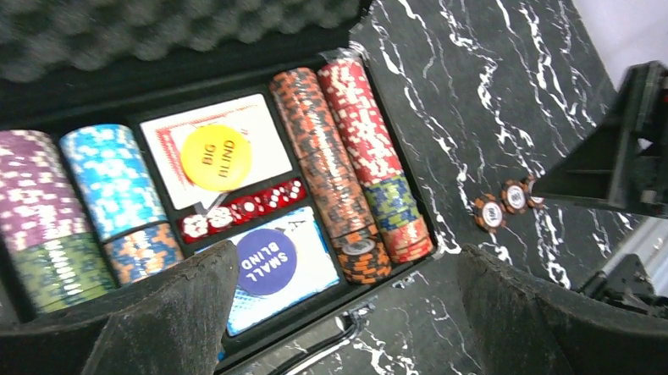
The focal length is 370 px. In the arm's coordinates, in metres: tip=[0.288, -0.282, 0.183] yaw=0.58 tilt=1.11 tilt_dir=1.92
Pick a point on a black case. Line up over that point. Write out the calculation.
Black case: at (58, 97)
Where the gripper would land: (273, 259)
Offset right in the picture ≈ -0.137 m
Offset up in the picture ≈ 0.095 m
Picture right, in the arm's axes = (cos(yaw), sin(yaw)) = (cos(0.58), sin(0.58)) = (0.836, 0.548)
Picture up, in the arm's axes = (-sin(yaw), cos(yaw)) = (-0.548, 0.836)
Move = offset right · picture right + offset up · picture up = -0.137 · (0.836, 0.548) + 0.095 · (-0.548, 0.836) = (-0.167, 0.004) m
New position = tip + move = (0.288, -0.282) + (-0.167, 0.004) = (0.121, -0.278) m
Distance to move = √((-0.167)² + 0.004²) = 0.167 m
Already lined up (within 0.02 m)? 0.167 ≥ 0.02, so no
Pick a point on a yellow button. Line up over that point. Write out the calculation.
Yellow button: at (215, 148)
Where the gripper would land: (273, 259)
Offset right in the picture ≈ -0.044 m
Offset up in the picture ≈ 0.077 m
Picture right, in the arm's axes = (cos(yaw), sin(yaw)) = (cos(0.58), sin(0.58)) = (0.836, 0.548)
Picture up, in the arm's axes = (-sin(yaw), cos(yaw)) = (-0.548, 0.836)
Move = offset right · picture right + offset up · picture up = -0.044 · (0.836, 0.548) + 0.077 · (-0.548, 0.836) = (-0.079, 0.040) m
New position = tip + move = (0.288, -0.282) + (-0.079, 0.040) = (0.209, -0.242) m
Distance to move = √((-0.079)² + 0.040²) = 0.089 m
Already lined up (within 0.02 m)? 0.089 ≥ 0.02, so no
